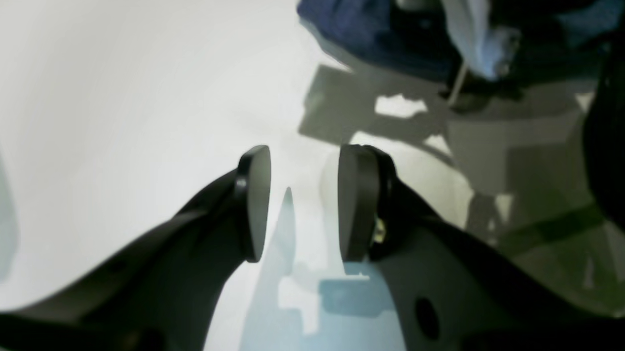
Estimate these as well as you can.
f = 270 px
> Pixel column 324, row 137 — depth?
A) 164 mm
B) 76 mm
A
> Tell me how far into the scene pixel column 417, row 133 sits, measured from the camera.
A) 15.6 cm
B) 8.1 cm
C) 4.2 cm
A
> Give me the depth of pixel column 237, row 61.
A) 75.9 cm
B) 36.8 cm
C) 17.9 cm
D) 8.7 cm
C
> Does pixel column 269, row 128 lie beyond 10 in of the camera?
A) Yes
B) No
B
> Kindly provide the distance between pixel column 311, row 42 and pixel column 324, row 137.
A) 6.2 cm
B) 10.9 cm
A
